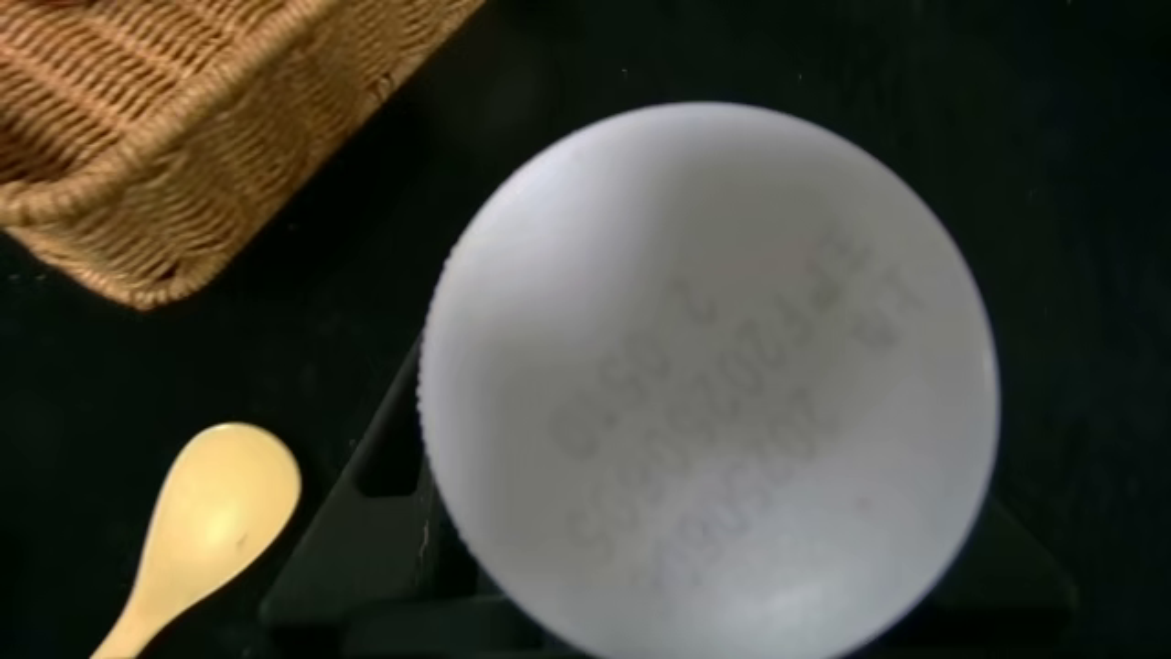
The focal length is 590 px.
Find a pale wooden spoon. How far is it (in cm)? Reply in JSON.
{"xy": [205, 528], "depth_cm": 18.7}
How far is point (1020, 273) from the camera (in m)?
0.28
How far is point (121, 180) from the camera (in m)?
0.16
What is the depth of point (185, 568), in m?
0.18
